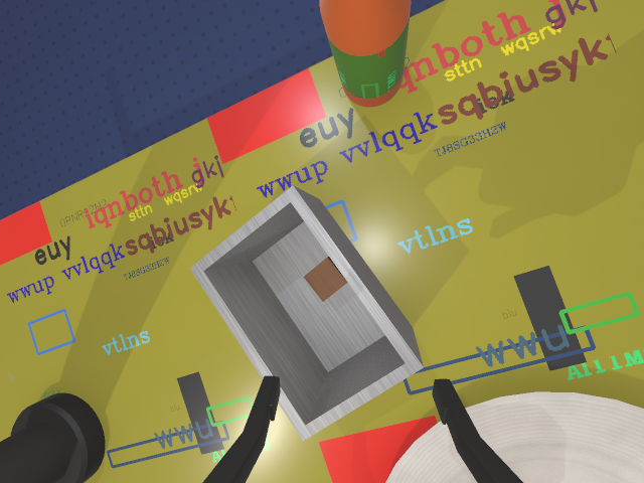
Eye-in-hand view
<question>What is the remaining forward travel for the fingers to reach the cube?
1. 47 mm
2. 141 mm
3. 81 mm</question>
<answer>3</answer>
<question>What is the remaining forward travel for the fingers to reach point (x=489, y=211)?
1. 25 mm
2. 104 mm
3. 210 mm
4. 51 mm</question>
<answer>2</answer>
<question>What is the remaining forward travel for the fingers to reach the bin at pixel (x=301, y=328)?
1. 171 mm
2. 92 mm
3. 318 mm</question>
<answer>2</answer>
